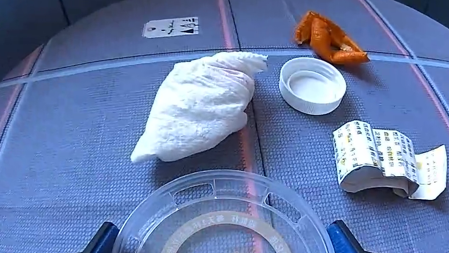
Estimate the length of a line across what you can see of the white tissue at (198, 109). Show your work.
Real size: about 4.4 cm
Edges: (157, 92), (242, 127)
Apparent size = sqrt((242 - 157)^2 + (127 - 92)^2) = 92 px
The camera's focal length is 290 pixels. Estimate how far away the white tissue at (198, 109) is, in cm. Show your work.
Distance from the camera = focal length * real size / apparent size = 290 * 4.4 / 92 = 13.9 cm
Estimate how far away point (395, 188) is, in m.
0.130
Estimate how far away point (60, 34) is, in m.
0.212
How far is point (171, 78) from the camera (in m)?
0.139
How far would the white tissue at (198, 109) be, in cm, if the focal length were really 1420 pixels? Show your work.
Distance from the camera = focal length * real size / apparent size = 1420 * 4.4 / 92 = 67.9 cm
